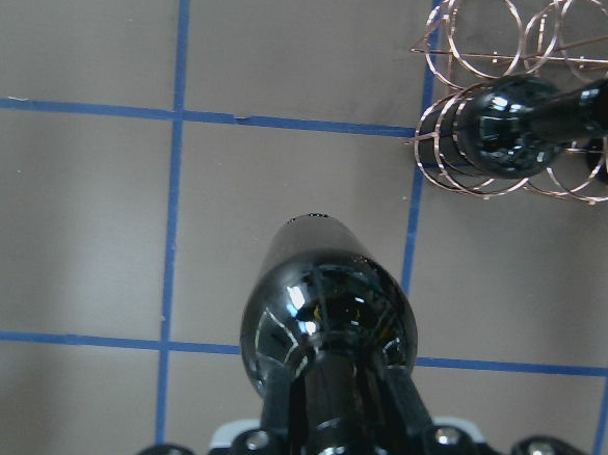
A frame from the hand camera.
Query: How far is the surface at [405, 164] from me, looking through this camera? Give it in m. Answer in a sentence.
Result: From where the picture was taken, the surface at [405, 164] is about 0.481 meters away.
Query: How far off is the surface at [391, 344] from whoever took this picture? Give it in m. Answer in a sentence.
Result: The surface at [391, 344] lies at roughly 0.178 meters from the camera.
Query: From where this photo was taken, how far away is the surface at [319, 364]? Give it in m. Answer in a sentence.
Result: The range from the camera to the surface at [319, 364] is 0.153 meters.
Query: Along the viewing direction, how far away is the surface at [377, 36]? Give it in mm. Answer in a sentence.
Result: The surface at [377, 36] lies at roughly 461 millimeters from the camera.
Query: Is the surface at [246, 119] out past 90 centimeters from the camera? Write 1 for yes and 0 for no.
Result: 0
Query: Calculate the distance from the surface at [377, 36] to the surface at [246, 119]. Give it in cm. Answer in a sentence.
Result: A straight line from the surface at [377, 36] to the surface at [246, 119] would be 15.0 centimeters long.
